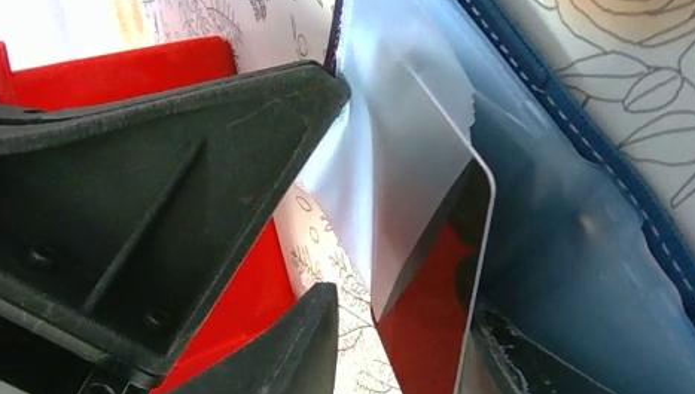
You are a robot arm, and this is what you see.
How much farther from the camera is the surface at (103, 217) than the surface at (563, 48)?
5.1 cm
How much farther from the camera is the surface at (168, 339) than the surface at (487, 63)?
4.8 cm
How much farther from the camera is the surface at (76, 314) than the surface at (537, 79)?
4.4 cm
How far is the surface at (476, 143) from where the picture was taken?
11.9 cm
If you stretched a string from the surface at (168, 339) straight to the surface at (103, 217), how long would it be?
3.3 cm
